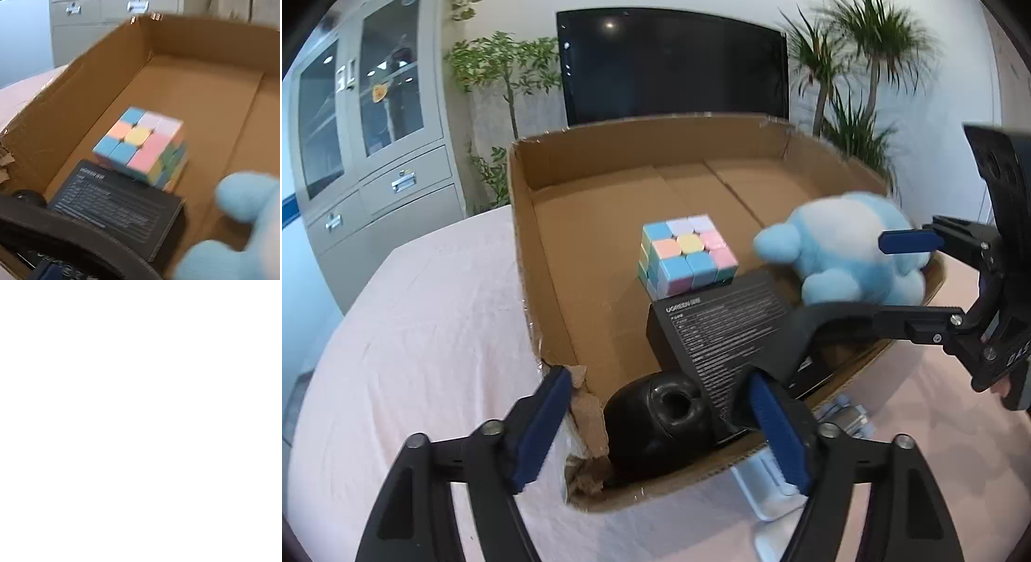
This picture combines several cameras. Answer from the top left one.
Along the camera's viewing axis, point (x=140, y=272) is 129 millimetres out.
Depth-wise, point (x=11, y=72) exceeds point (x=147, y=104) by 1015 millimetres.
Checking point (x=106, y=149) against point (x=87, y=150), the farther from the camera turns out to be point (x=87, y=150).
